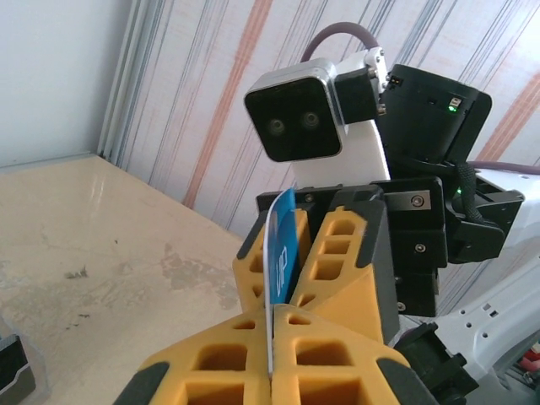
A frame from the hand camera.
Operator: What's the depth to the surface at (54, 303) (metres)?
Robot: It's 0.404m away.
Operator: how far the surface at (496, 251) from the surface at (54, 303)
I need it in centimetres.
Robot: About 47.3cm, straight-line.
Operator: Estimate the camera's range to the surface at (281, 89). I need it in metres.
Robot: The depth is 0.153m.
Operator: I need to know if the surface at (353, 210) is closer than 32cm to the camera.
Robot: yes
